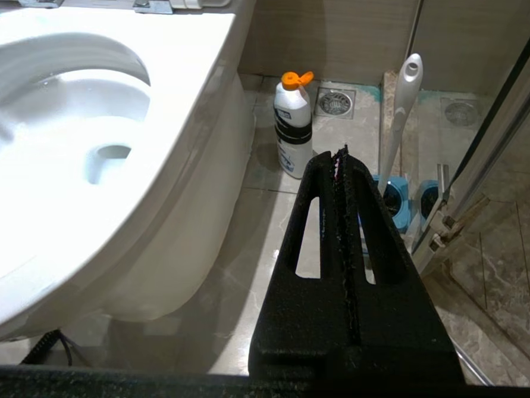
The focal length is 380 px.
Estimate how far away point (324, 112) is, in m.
0.95
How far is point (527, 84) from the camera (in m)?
0.28
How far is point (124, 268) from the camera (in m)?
0.39
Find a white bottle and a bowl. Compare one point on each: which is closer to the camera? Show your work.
White bottle: at (293, 126), depth: about 70.2 cm
Bowl: at (63, 148), depth: about 58.1 cm
Depths: 58.1 < 70.2
Closer: bowl
